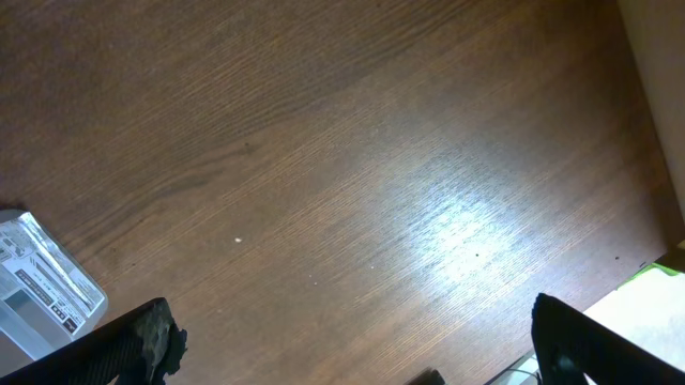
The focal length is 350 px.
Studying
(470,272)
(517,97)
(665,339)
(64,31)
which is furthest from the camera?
(665,339)

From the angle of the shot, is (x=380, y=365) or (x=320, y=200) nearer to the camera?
(x=320, y=200)

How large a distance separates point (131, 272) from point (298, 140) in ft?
0.617

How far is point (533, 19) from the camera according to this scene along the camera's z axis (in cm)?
32.9

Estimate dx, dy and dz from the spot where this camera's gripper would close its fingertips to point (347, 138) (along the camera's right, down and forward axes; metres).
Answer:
(0.007, -0.083, 0.223)

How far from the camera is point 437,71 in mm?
321

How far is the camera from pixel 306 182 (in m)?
0.319

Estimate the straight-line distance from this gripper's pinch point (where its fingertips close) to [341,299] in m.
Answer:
0.267

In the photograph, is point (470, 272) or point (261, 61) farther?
point (470, 272)

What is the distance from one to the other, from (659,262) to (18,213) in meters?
0.662

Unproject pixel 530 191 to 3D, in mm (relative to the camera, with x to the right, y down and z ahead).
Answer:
(203, 1, 368)

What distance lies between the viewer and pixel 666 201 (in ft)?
1.333

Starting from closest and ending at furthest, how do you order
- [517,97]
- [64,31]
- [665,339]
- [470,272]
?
[64,31]
[517,97]
[470,272]
[665,339]

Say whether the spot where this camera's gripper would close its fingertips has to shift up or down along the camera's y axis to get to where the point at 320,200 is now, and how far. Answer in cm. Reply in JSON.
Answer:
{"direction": "up", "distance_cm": 2.6}

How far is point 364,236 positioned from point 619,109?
1.006 ft

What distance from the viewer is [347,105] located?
312mm

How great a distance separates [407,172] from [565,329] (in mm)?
265

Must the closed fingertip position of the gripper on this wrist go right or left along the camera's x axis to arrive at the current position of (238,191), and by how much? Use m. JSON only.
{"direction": "left", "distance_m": 0.090}

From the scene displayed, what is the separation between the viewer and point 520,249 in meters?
0.381

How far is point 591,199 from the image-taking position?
38.5cm

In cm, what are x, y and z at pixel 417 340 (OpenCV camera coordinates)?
(8.6, 16.4, 37.9)

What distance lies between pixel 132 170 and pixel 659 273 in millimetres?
600

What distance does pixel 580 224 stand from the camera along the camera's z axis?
38.9 cm

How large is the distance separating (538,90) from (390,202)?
0.617ft

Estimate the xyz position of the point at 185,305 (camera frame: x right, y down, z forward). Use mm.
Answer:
(-143, 106, 321)

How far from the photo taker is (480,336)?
0.395m
